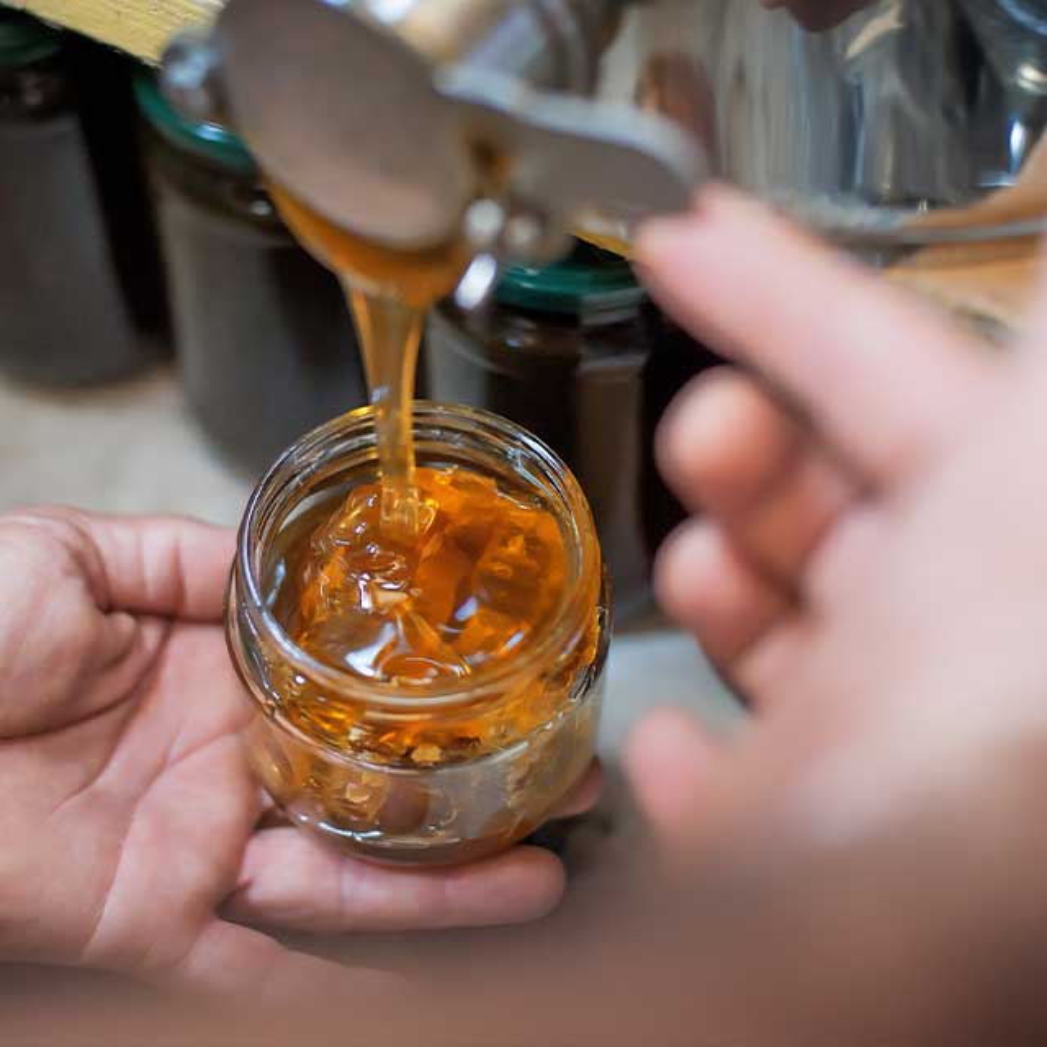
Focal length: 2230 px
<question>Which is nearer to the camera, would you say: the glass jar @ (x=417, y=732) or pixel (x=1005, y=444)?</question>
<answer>Pixel (x=1005, y=444).</answer>
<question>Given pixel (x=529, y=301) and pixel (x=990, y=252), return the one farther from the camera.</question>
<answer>Pixel (x=529, y=301).</answer>
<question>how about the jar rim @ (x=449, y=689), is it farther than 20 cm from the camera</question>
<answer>Yes.</answer>
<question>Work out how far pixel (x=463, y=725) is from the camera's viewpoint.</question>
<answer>38.8 cm.</answer>
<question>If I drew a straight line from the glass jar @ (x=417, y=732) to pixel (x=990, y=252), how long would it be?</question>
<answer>12.7 cm.</answer>
